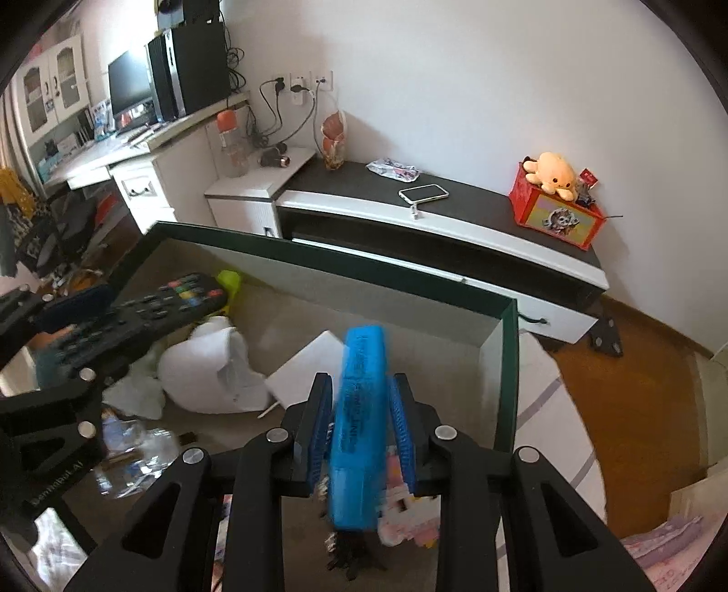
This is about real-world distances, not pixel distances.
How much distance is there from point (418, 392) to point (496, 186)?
1034mm

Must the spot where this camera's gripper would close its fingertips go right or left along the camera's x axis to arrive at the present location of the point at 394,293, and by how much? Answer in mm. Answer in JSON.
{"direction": "right", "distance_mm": 21}

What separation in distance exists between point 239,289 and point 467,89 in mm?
957

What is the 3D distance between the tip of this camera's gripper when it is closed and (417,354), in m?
0.062

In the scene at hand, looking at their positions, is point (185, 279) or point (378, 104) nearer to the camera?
point (185, 279)

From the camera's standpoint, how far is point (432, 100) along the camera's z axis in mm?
726

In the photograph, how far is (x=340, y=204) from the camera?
80.6 cm

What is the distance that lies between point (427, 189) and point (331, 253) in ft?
2.751

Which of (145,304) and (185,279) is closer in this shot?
(145,304)

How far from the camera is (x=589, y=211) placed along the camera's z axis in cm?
64.2

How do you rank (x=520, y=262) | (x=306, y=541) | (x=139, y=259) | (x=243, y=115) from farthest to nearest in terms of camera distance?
(x=243, y=115) → (x=520, y=262) → (x=139, y=259) → (x=306, y=541)

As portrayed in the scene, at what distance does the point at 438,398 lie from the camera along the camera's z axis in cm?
16.2

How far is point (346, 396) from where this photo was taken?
0.327 feet

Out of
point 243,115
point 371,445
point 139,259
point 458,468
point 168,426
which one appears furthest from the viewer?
point 243,115

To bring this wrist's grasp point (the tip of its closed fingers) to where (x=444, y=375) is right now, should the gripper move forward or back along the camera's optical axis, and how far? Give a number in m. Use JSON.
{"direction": "forward", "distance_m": 0.041}

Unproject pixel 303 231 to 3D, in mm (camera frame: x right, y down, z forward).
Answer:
(-181, -266, 888)

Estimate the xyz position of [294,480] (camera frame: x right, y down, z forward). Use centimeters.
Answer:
(-1.7, 4.4, 6.2)

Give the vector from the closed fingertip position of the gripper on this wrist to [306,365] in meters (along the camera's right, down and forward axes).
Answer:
(-0.029, -0.007, 0.021)

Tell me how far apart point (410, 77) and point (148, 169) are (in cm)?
88.0

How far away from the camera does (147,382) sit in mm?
124

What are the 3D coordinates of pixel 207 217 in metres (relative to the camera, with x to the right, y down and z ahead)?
(-0.562, -0.352, 0.899)

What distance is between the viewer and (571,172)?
0.601 m

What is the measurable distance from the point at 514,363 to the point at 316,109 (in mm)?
1093

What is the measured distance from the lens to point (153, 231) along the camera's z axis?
0.589ft

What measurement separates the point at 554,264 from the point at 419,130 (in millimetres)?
642

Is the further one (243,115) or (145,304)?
(243,115)

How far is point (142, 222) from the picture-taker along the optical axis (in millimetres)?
797
